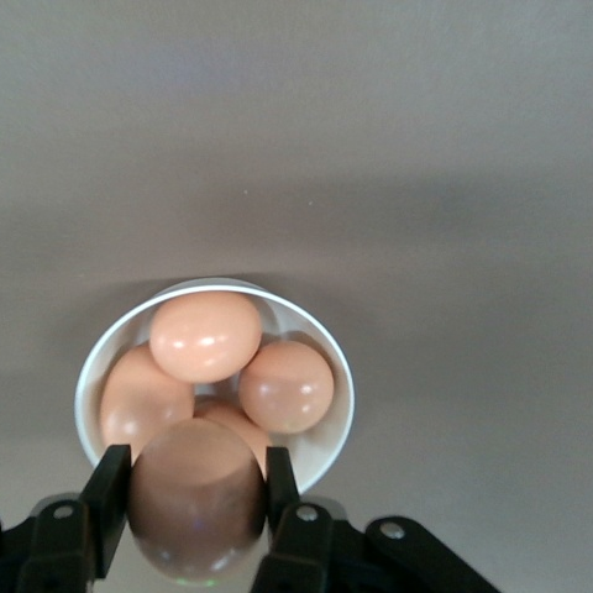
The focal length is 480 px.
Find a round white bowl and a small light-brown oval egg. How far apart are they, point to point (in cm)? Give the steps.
Round white bowl: at (315, 447), depth ≈ 22.3 cm
Small light-brown oval egg: at (197, 482), depth ≈ 12.8 cm
Gap in the image plane ≈ 5.3 cm
Depth gap = 22.3 - 12.8 = 9.5 cm
Distance = sqrt(gap in the image plane^2 + depth gap^2) = sqrt(5.3^2 + 9.5^2) = 10.9 cm
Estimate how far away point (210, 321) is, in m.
0.197
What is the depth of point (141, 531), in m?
0.129
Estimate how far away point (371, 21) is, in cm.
19.7
